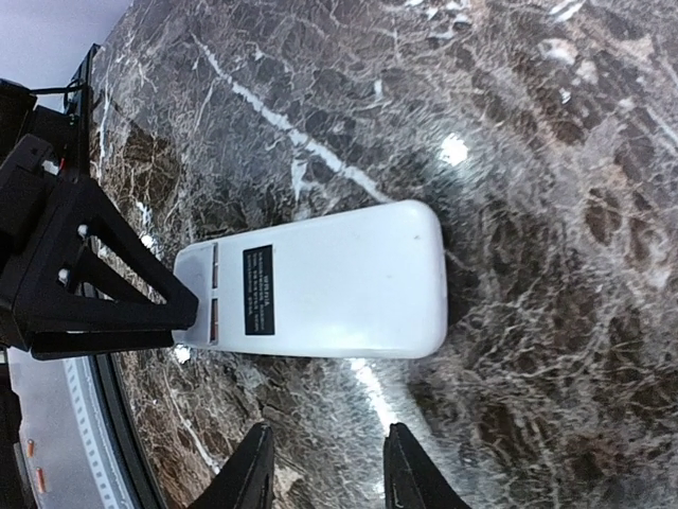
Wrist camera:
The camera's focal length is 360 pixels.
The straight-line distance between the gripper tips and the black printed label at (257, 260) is 8.1cm.
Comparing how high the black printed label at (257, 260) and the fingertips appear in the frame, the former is higher.
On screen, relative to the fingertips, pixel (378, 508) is lower.
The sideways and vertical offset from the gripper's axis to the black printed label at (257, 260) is 3.1cm to the left and 2.1cm up.
